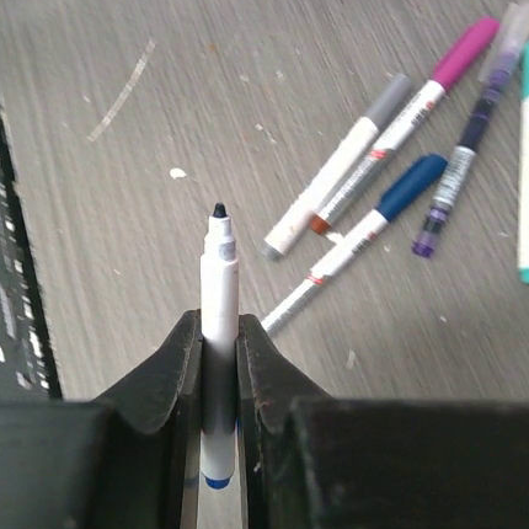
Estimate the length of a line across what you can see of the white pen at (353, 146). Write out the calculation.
Actual size ≈ 12.2 cm
Endpoints: (267, 256), (408, 78)
Size in pixels = √((408 - 267)² + (256 - 78)²) = 227 px
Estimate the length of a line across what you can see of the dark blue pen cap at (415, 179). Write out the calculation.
Actual size ≈ 4.1 cm
Endpoints: (381, 214), (440, 156)
Size in pixels = √((440 - 381)² + (214 - 156)²) = 83 px
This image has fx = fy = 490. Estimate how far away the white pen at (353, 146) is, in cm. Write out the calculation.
Depth = focal length · actual size / size in pixels = 490 · 12.2 / 227 = 26.3 cm
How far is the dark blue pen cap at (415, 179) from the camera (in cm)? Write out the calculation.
Depth = focal length · actual size / size in pixels = 490 · 4.1 / 83 = 24.2 cm
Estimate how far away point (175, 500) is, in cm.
6.2
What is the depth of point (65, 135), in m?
0.333
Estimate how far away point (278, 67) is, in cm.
29.1
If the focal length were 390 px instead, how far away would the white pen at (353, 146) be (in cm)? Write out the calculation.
Depth = focal length · actual size / size in pixels = 390 · 12.2 / 227 = 21.0 cm
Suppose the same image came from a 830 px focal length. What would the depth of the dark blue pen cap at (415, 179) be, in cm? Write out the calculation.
Depth = focal length · actual size / size in pixels = 830 · 4.1 / 83 = 41.0 cm
